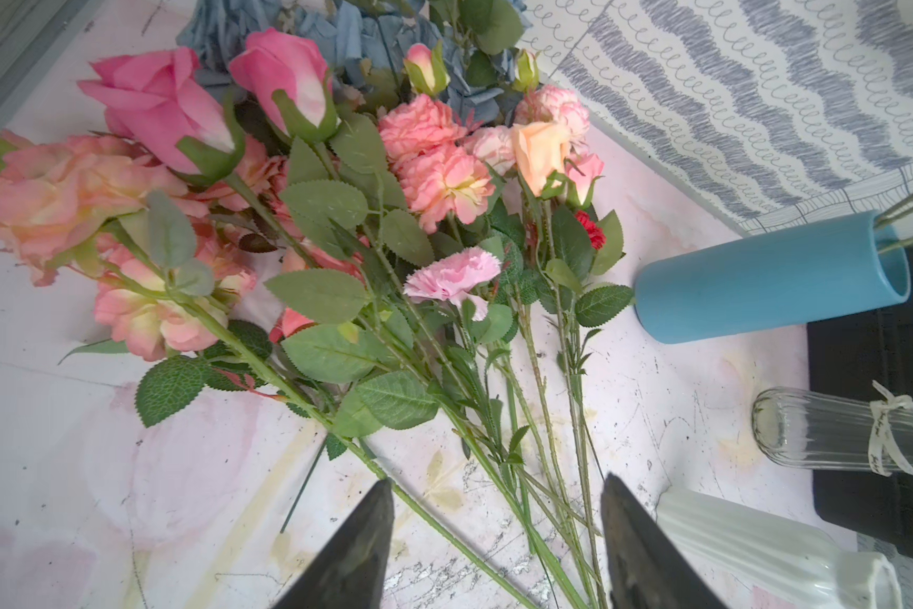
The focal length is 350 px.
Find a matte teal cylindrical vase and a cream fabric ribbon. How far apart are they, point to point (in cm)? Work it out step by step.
Matte teal cylindrical vase: at (808, 272), depth ≈ 29.1 cm
Cream fabric ribbon: at (882, 446), depth ≈ 39.8 cm
Gap in the image plane ≈ 25.0 cm
Depth gap = 39.8 - 29.1 = 10.7 cm
Total distance = √(gap in the image plane² + depth gap²) = √(25.0² + 10.7²) = 27.2 cm
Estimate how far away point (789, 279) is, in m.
0.301
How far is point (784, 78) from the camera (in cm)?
38.8
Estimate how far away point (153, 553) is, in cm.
21.5
